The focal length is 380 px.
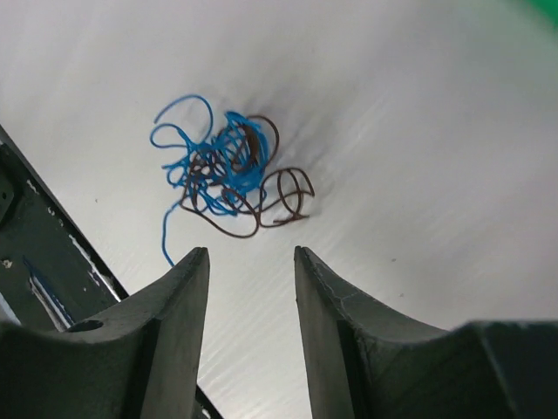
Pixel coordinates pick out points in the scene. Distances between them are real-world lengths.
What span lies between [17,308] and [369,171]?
347 millimetres

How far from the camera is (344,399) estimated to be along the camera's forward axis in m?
0.07

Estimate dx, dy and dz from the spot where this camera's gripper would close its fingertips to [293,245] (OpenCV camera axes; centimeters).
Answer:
(2.1, 0.6, 9.2)

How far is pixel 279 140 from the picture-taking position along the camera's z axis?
0.24 m

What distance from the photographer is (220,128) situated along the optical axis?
0.826ft

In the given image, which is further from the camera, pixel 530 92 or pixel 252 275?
pixel 252 275

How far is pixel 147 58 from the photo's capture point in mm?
267

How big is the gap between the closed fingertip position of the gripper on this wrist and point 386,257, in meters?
0.10

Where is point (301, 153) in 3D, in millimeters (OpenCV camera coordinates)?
(13, -35, 233)

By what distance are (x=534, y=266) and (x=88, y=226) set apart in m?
0.31

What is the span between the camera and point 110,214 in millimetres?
295

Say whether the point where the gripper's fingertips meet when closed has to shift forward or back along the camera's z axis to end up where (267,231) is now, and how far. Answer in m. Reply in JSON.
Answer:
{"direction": "forward", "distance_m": 0.097}

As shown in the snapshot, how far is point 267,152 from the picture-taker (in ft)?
0.78

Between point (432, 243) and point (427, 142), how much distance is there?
5.5cm

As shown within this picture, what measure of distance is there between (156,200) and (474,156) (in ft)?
0.68

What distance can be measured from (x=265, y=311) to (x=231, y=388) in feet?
0.22

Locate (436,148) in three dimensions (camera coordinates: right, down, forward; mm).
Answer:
(83, -32, 207)

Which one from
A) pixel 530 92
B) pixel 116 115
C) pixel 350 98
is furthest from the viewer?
pixel 116 115

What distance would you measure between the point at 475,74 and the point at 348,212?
0.315 feet

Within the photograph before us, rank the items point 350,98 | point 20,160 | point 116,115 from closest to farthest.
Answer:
point 350,98
point 116,115
point 20,160

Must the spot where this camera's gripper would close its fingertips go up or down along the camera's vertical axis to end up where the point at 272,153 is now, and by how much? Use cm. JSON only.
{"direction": "up", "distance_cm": 5.3}

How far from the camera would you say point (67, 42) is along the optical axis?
0.966ft

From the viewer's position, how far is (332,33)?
0.721 ft

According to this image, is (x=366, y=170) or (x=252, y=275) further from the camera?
(x=252, y=275)

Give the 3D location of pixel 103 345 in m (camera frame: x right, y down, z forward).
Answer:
(-0.023, 0.018, 0.048)

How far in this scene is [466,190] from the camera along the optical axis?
0.20 m

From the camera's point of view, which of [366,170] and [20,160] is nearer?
[366,170]
